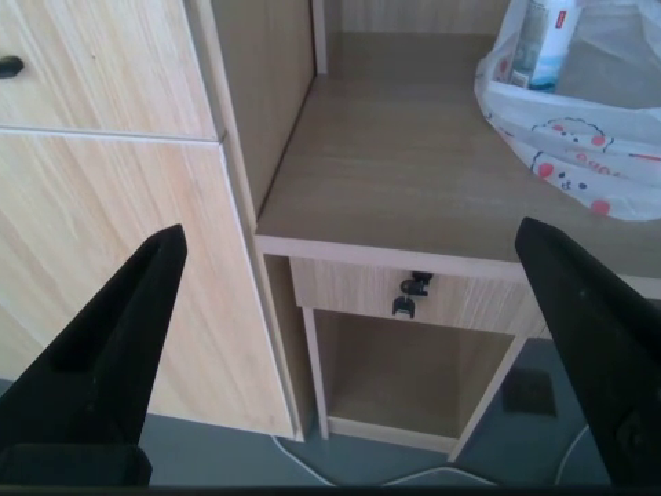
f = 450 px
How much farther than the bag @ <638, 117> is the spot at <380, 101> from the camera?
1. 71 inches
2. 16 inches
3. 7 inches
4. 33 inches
3
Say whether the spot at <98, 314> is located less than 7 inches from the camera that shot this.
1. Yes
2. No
1
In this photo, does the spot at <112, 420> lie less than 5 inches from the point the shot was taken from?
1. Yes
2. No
1
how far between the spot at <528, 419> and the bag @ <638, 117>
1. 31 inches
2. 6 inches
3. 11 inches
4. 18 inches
1
